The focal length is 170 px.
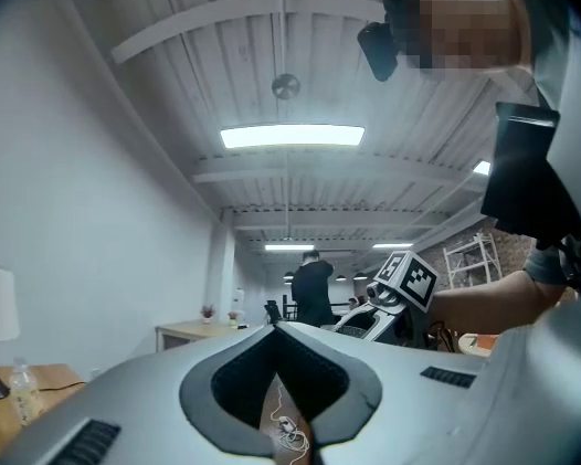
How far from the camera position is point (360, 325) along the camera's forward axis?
262 mm

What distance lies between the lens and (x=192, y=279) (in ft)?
7.22

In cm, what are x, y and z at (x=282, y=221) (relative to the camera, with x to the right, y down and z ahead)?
(-16.9, -23.0, 342.5)

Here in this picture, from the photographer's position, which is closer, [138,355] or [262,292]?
[138,355]

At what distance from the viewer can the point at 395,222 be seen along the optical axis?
3.44 m

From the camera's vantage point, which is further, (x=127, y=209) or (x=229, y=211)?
(x=229, y=211)

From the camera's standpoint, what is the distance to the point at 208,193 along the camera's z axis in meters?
2.56

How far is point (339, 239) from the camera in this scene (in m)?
4.73

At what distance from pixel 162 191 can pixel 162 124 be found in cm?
75.5

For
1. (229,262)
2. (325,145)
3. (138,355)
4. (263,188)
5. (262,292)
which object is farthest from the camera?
(262,292)

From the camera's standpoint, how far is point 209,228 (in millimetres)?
2809

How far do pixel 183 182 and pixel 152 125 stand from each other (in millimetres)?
838

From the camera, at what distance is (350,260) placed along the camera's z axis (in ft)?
15.76

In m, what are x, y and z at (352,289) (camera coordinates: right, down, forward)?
(1.864, 1.690, 4.671)

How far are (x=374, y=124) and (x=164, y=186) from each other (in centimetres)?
255.0

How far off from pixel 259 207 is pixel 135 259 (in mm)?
2417

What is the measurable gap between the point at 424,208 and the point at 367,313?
14.459ft

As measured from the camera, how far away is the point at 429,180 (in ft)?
6.71

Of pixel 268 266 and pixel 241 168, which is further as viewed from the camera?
pixel 268 266

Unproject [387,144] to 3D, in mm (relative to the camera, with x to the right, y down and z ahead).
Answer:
(1277, -1155, 1903)

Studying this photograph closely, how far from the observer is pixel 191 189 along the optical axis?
203.4 centimetres

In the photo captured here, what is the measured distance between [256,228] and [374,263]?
139.03 inches

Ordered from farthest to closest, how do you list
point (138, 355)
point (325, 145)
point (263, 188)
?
point (263, 188) → point (325, 145) → point (138, 355)
